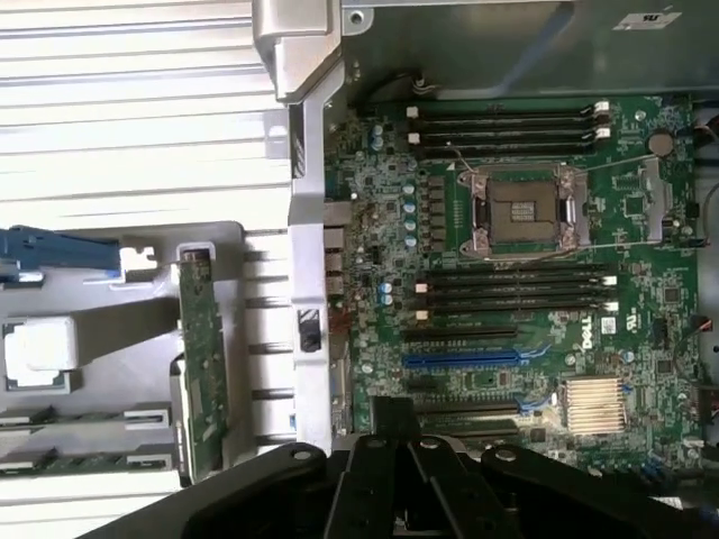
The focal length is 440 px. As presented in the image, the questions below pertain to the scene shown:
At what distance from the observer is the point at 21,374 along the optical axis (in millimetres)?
356

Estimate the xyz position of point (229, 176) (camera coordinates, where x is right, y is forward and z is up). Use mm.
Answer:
(-111, 379, 84)

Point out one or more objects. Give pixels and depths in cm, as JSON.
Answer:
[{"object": "processor socket", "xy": [522, 207], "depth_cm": 35.4}, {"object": "green boards", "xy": [205, 359], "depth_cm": 32.2}, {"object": "motherboard", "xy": [652, 336], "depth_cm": 35.6}, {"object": "finned heatsink", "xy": [593, 404], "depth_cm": 35.3}]

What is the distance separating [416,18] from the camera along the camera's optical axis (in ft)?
0.750

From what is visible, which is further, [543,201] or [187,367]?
[543,201]

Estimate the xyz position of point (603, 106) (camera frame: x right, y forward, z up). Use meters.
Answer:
(0.188, 0.335, 0.129)

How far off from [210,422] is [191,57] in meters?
0.304

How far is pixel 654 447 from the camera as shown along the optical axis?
358mm

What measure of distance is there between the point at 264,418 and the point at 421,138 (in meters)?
0.268

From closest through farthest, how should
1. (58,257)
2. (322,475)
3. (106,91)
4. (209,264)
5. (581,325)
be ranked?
1. (322,475)
2. (58,257)
3. (209,264)
4. (581,325)
5. (106,91)

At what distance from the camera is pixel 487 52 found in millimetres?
281

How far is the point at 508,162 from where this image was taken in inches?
13.96

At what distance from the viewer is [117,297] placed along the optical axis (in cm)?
36.9

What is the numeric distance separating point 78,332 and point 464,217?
27.6 cm

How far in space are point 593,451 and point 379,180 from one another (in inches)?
11.15

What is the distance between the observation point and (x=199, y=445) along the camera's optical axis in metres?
0.307

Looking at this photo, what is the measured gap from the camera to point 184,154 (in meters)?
0.380

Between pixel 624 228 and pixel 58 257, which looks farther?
pixel 624 228
